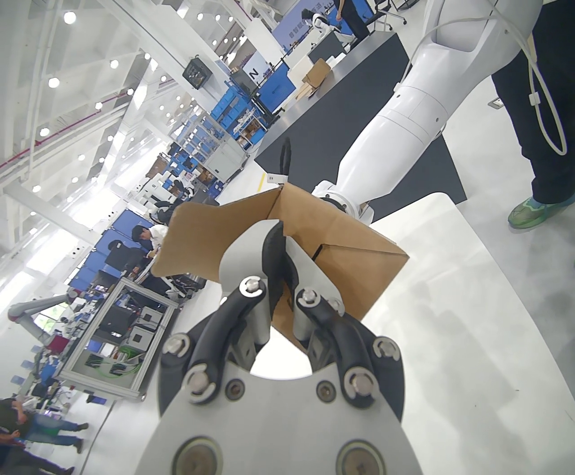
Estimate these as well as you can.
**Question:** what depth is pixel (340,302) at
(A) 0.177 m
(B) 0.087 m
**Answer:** (B) 0.087 m

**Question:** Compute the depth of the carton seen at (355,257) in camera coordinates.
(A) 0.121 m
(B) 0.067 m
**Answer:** (A) 0.121 m

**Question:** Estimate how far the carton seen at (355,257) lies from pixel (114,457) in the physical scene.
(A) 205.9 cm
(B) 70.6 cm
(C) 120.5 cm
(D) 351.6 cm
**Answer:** (D) 351.6 cm

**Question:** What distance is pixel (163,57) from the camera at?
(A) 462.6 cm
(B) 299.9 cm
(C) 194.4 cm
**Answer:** (A) 462.6 cm

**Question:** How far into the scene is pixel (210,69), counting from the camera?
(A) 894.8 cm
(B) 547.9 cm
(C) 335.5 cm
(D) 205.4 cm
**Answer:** (B) 547.9 cm

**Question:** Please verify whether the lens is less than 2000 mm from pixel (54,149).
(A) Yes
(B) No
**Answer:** (B) No

